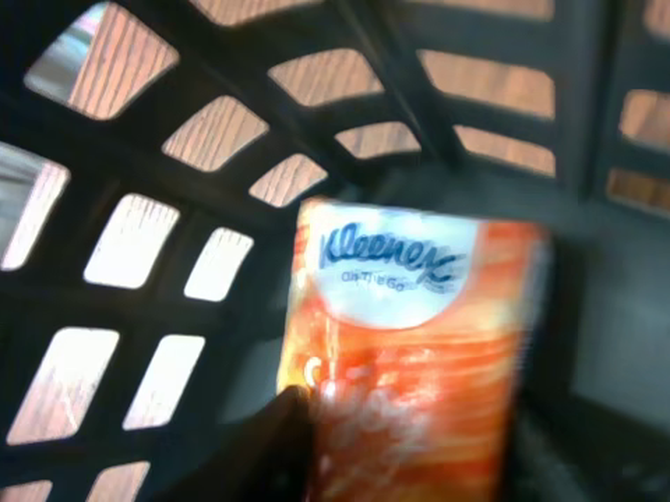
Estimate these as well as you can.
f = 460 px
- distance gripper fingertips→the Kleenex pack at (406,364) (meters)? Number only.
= 0.019
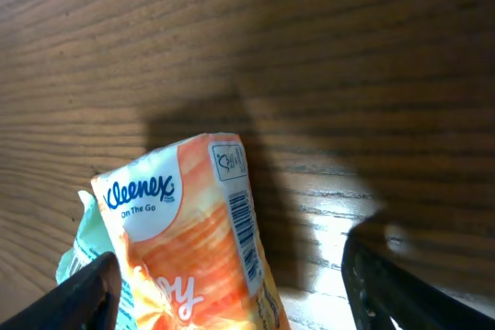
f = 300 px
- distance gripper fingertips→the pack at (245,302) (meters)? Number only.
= 0.016
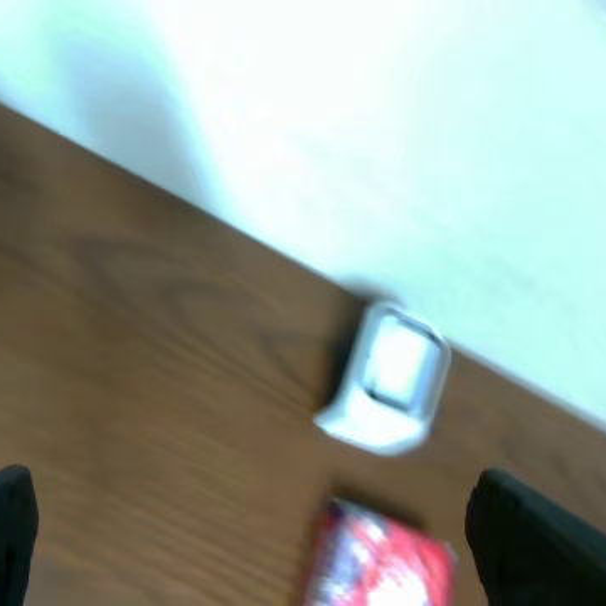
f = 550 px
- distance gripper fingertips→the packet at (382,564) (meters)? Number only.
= 0.412
